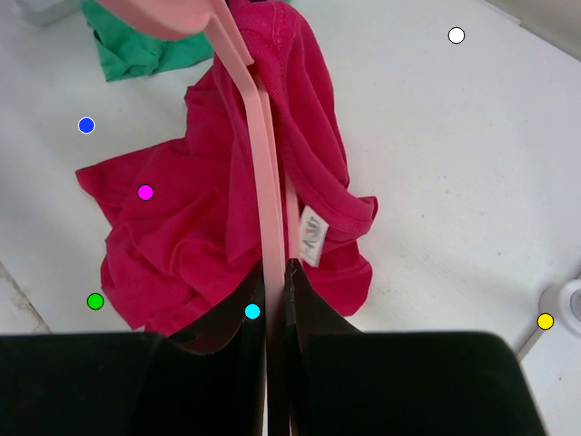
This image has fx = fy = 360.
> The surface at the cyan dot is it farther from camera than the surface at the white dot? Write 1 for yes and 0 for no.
0
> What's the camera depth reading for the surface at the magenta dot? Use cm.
approx. 37.4 centimetres
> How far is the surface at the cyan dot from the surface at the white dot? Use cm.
approx. 55.6 centimetres
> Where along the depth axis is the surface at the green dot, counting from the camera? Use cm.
approx. 34.8 centimetres
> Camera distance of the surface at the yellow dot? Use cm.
approx. 34.6 centimetres
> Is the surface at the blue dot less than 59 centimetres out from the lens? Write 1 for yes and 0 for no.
1
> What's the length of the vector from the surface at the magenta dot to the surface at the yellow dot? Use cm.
approx. 42.0 centimetres
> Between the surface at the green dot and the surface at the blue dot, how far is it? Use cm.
approx. 21.5 centimetres
